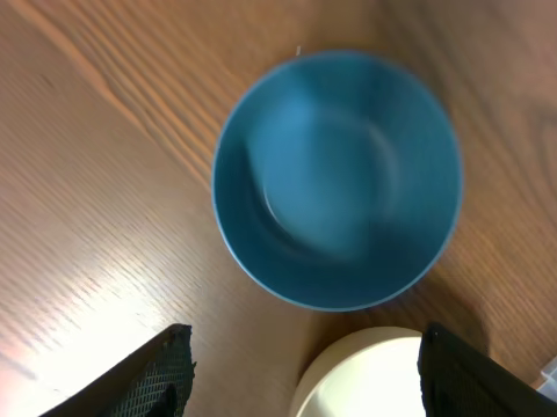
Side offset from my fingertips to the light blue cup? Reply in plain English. The lateral shift required before the jaws line up with the light blue cup is 3.2 cm to the right.
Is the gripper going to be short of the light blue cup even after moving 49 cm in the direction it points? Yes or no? No.
